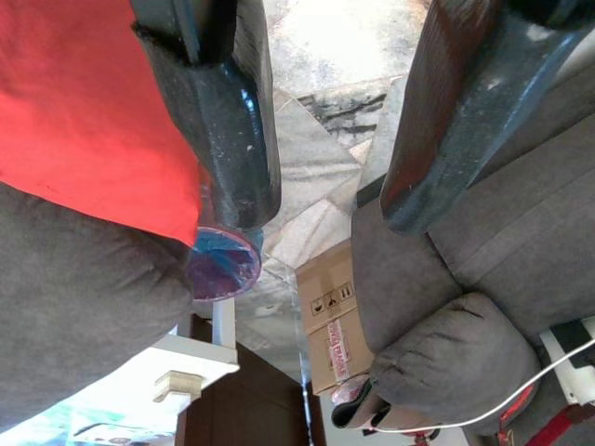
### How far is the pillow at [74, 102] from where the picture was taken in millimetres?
307 mm

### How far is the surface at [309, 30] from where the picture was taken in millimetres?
728 mm

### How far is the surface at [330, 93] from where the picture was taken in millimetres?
833 mm

